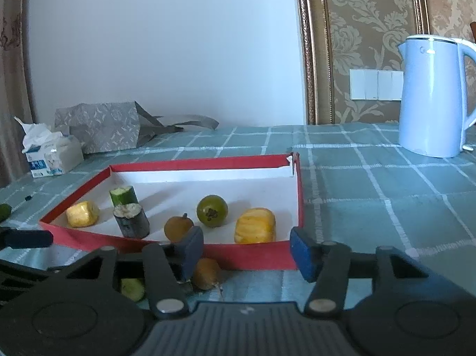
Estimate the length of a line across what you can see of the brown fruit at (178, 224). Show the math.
Physical span ~ 3.1 cm
Endpoints: (166, 237), (187, 216)
Span in pixels = sqrt((187 - 166)**2 + (237 - 216)**2) = 30 px
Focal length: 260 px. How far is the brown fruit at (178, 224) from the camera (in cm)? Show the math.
Depth = focal length * physical span / span in pixels = 260 * 3.1 / 30 = 26.9 cm
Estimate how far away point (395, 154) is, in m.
0.43
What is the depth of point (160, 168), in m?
0.40
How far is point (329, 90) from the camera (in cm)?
68.0
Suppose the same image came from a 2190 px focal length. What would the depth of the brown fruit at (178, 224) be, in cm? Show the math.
Depth = focal length * physical span / span in pixels = 2190 * 3.1 / 30 = 226.3 cm
